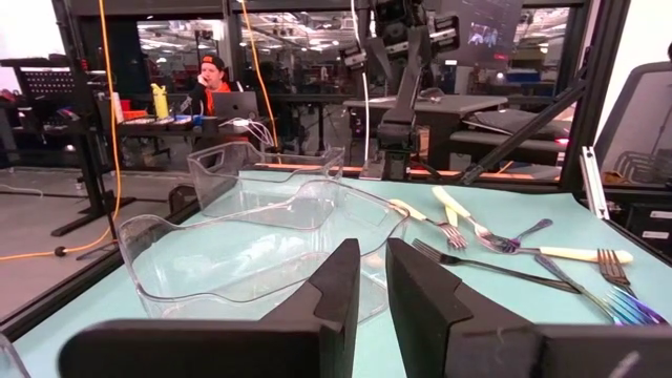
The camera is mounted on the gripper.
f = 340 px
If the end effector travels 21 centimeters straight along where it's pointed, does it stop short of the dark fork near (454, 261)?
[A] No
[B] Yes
B

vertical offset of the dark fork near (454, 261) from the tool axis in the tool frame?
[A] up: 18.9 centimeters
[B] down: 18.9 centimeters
B

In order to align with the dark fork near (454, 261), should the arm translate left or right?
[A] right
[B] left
A

